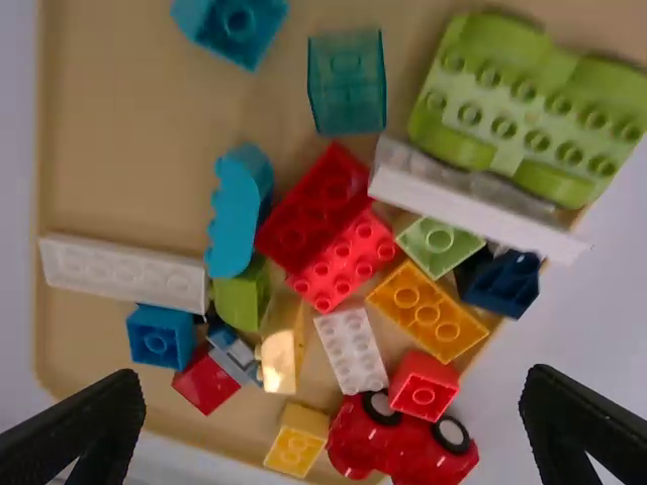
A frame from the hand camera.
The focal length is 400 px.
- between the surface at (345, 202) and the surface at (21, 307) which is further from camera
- the surface at (21, 307)
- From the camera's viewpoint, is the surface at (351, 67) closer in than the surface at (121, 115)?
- yep
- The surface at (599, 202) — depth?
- approximately 20.2cm
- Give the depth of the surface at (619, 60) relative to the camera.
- approximately 16.9cm
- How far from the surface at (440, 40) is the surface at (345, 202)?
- approximately 8.3cm
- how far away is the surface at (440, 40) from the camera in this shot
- approximately 17.3cm
